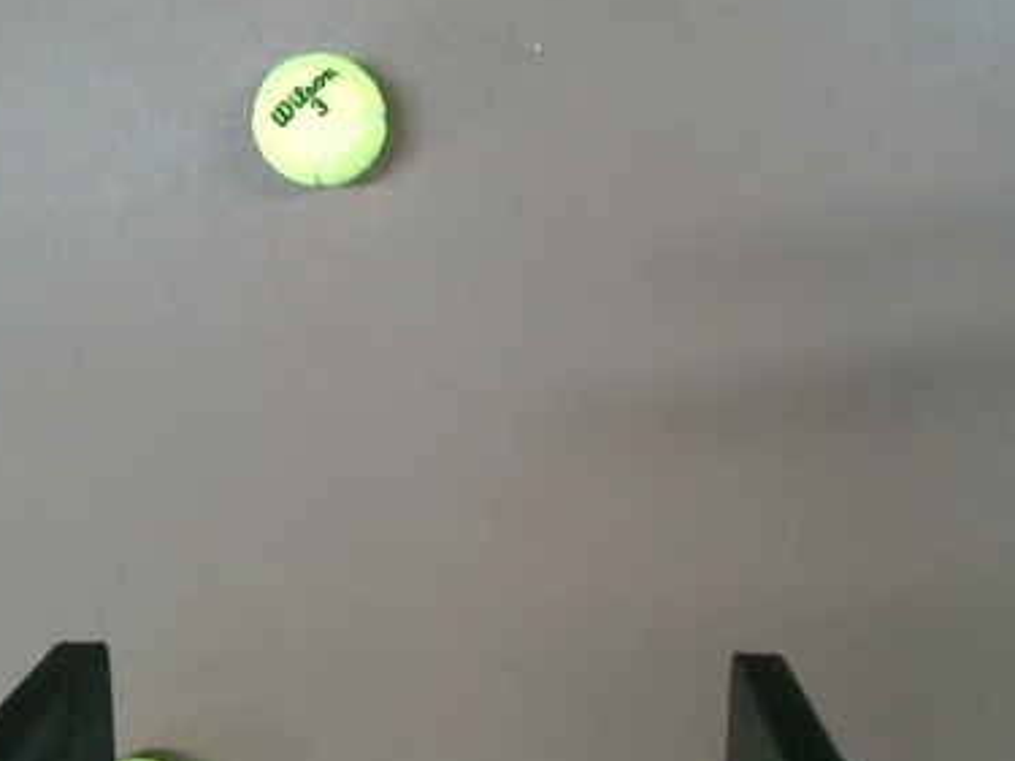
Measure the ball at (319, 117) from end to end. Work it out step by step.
True size ≈ 6.7 cm
Edge pixels: (319, 52), (319, 185)
Apparent size = 185 - 52 = 133 px
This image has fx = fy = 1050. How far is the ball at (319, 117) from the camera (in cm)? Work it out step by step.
Depth = focal length * true size / apparent size = 1050 * 6.7 / 133 = 52.9 cm
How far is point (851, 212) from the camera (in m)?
0.588
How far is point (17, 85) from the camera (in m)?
0.581
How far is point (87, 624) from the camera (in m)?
0.626
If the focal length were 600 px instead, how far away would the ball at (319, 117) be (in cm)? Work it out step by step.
Depth = focal length * true size / apparent size = 600 * 6.7 / 133 = 30.2 cm
